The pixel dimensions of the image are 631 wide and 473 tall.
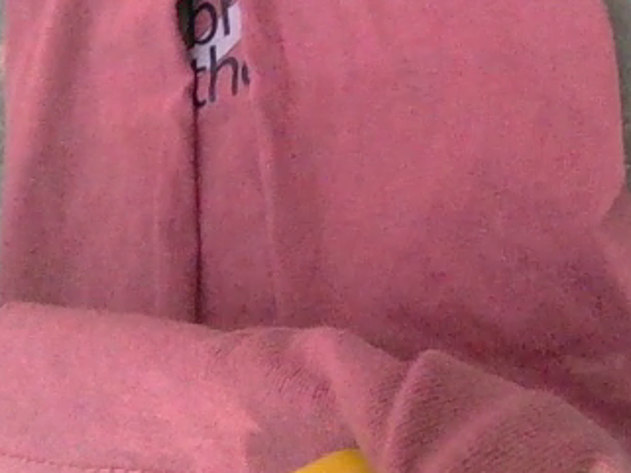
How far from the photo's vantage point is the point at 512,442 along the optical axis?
7.7 centimetres

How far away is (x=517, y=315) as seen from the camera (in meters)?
0.175

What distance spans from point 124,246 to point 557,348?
139 mm

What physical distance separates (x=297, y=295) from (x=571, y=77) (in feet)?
0.293

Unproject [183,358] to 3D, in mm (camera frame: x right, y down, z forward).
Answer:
(-21, 20, 129)

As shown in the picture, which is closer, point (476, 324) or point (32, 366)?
point (32, 366)

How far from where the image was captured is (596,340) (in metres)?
0.165

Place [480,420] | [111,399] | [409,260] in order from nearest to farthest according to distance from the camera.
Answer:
[480,420] < [111,399] < [409,260]

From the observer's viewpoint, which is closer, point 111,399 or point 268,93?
point 111,399

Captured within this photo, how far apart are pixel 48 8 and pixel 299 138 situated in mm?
119

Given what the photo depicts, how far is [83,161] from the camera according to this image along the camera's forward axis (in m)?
0.263

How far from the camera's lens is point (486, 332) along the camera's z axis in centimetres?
17.9

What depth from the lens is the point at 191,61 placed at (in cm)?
24.5

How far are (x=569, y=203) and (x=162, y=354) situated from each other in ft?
0.309

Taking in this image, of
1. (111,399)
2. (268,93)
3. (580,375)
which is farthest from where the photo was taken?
(268,93)

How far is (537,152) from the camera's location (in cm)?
17.4

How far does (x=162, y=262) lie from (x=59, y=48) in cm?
8.9

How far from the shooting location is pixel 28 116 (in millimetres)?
272

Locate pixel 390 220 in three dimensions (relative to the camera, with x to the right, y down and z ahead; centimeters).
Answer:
(1.9, -0.4, 19.5)

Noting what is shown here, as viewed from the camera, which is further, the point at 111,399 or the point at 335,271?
the point at 335,271

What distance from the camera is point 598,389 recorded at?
6.45 inches

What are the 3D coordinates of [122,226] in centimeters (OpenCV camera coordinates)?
(-6.0, -0.3, 24.9)

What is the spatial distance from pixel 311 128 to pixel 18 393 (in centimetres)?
10.1
